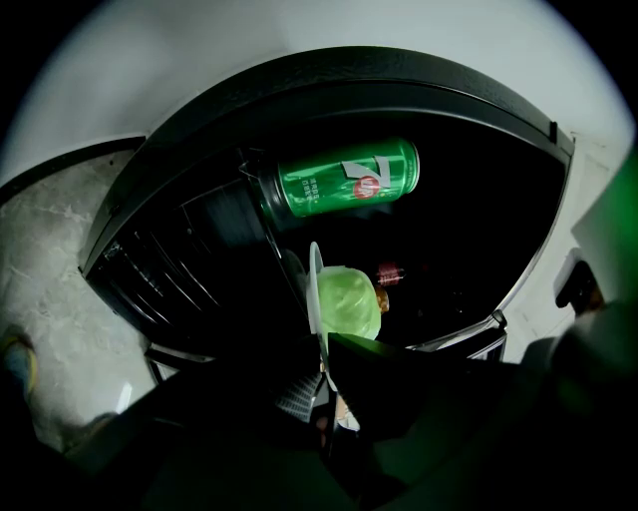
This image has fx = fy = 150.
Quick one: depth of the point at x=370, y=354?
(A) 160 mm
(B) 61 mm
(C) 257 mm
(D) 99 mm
(B) 61 mm

